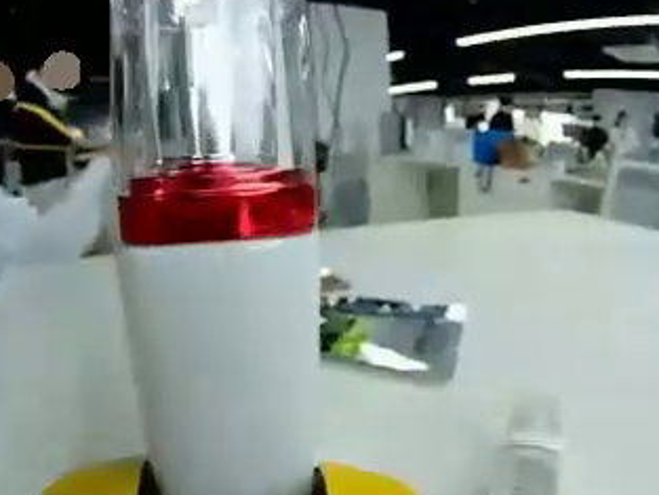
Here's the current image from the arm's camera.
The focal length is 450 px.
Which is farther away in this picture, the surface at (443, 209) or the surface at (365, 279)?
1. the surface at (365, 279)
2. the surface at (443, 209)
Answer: 2
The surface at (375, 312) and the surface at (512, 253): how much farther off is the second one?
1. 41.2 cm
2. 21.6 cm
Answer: 2
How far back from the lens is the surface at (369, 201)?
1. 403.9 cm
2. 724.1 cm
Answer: 1
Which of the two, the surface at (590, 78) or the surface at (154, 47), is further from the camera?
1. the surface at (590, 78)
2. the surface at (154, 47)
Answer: 1
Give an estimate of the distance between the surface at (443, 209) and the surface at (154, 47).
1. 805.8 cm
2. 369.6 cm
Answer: 2
